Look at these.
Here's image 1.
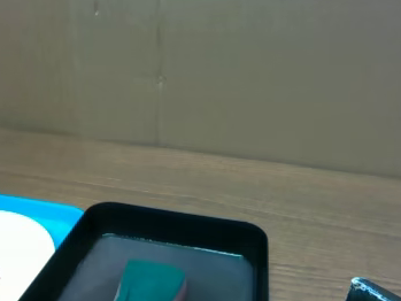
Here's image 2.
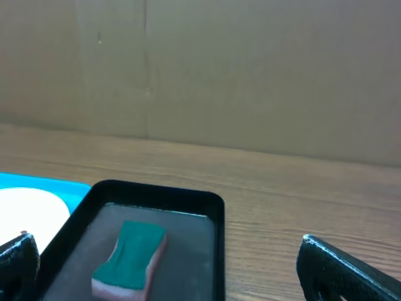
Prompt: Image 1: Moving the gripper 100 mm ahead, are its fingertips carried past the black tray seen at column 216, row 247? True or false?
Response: false

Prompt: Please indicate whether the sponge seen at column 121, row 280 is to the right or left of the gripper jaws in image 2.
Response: left

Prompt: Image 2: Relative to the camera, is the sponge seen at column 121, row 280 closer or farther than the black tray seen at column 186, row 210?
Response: closer

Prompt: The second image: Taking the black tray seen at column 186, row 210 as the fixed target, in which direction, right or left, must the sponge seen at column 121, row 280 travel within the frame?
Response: right

